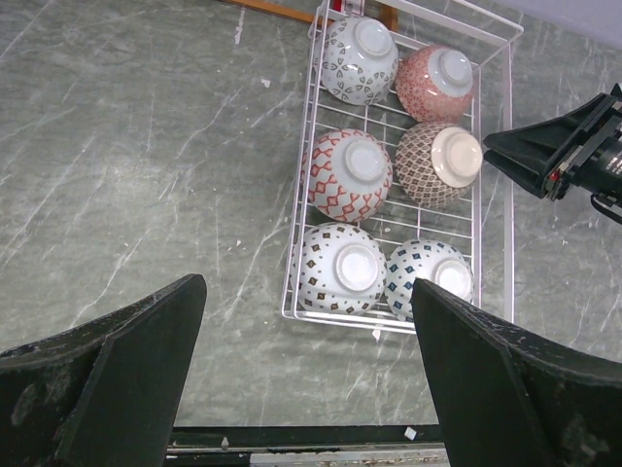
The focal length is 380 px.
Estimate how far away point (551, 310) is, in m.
0.594
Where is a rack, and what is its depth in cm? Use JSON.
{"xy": [400, 221], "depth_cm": 53.8}
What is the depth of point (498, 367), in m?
0.078
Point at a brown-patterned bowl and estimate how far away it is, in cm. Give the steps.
Pixel: (439, 158)
Endpoints: (401, 184), (473, 137)
Apparent span = √((473 − 401)² + (184 − 137)²) = 86 px
Real span ≈ 10.2 cm
Depth = focal length × real span ÷ apparent span = 380 × 10.2 ÷ 86 = 45.1 cm
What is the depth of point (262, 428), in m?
0.439
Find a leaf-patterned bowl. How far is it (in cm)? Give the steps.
Pixel: (360, 62)
Endpoints: (323, 56), (397, 65)
Apparent span = √((397 − 323)² + (65 − 56)²) = 75 px
Real span ≈ 9.5 cm
Depth = focal length × real span ÷ apparent span = 380 × 9.5 ÷ 75 = 48.1 cm
